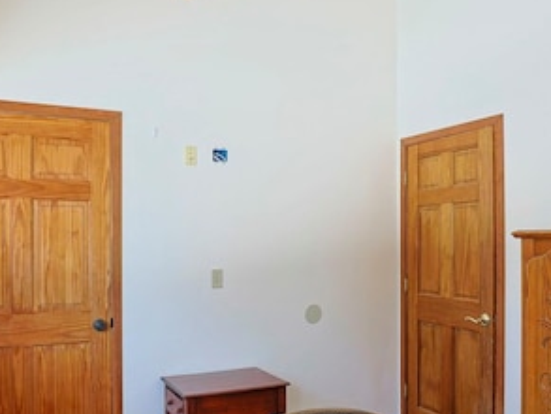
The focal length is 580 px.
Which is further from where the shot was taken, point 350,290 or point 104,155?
point 350,290

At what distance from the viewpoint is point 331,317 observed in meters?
3.84

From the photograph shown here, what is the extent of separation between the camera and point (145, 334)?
3.25m

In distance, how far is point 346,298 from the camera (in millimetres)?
3891

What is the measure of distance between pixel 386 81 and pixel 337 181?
2.62 feet

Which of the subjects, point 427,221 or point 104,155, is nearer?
point 104,155

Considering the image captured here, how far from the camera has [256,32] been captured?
12.1 ft

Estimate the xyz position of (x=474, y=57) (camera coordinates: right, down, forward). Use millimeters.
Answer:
(1171, -874, 3510)

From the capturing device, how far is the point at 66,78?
3134 mm

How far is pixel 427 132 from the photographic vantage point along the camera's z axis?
3.83 meters

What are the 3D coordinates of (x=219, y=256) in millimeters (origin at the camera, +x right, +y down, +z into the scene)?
(-343, 306, 3479)

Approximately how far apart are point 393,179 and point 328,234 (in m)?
0.64

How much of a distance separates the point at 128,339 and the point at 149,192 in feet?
2.75

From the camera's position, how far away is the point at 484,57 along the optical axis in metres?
3.45

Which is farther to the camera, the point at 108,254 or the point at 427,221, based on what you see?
the point at 427,221

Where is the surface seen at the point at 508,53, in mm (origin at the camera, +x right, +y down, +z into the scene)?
(1282, -838, 3291)

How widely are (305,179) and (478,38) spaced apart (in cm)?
131

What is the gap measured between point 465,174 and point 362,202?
27.6 inches

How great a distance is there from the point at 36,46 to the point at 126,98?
0.53 meters

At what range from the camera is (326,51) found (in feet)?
12.8

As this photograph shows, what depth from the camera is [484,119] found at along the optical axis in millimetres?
3434
